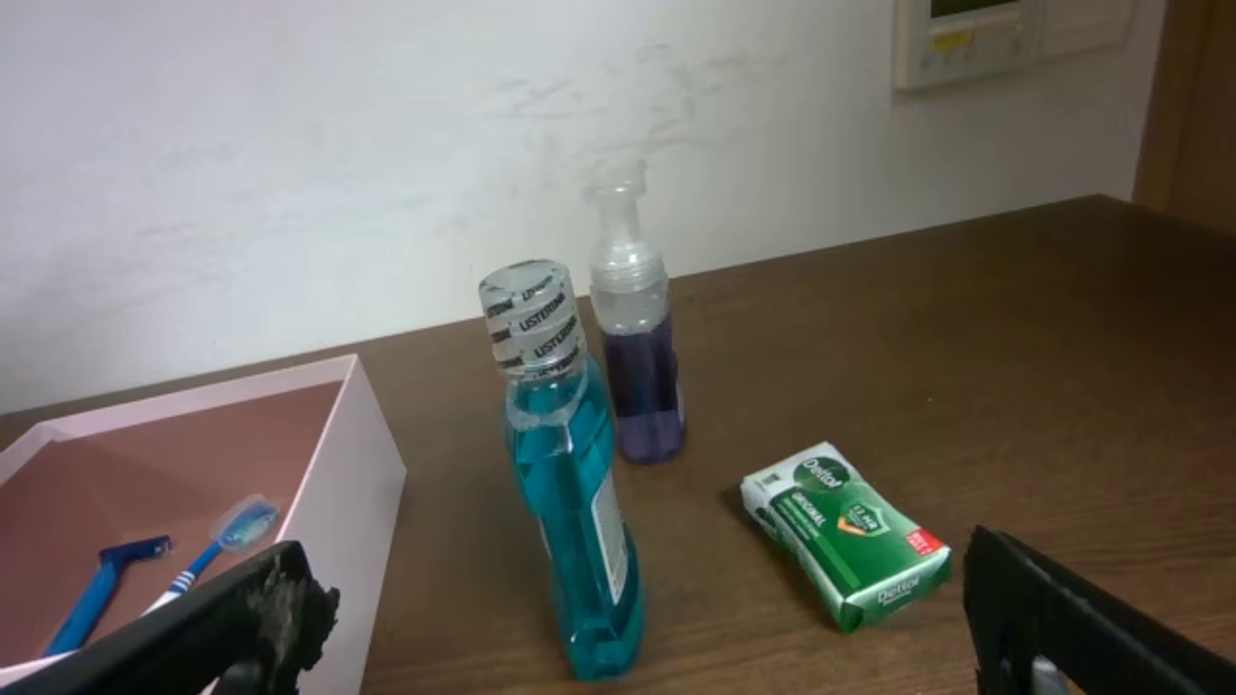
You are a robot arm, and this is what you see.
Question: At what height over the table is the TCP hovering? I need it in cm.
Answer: 17.6 cm

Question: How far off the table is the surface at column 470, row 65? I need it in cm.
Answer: 22.6 cm

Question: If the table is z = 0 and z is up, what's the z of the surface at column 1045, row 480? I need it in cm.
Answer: 0.0 cm

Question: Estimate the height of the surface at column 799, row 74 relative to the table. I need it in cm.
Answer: 17.1 cm

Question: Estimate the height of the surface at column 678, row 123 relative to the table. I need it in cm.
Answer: 14.9 cm

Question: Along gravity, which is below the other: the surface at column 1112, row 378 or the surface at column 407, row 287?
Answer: the surface at column 1112, row 378

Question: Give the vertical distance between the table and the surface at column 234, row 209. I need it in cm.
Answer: 14.6 cm

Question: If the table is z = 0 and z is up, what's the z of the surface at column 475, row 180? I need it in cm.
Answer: 13.1 cm

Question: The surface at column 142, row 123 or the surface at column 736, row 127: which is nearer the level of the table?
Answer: the surface at column 736, row 127

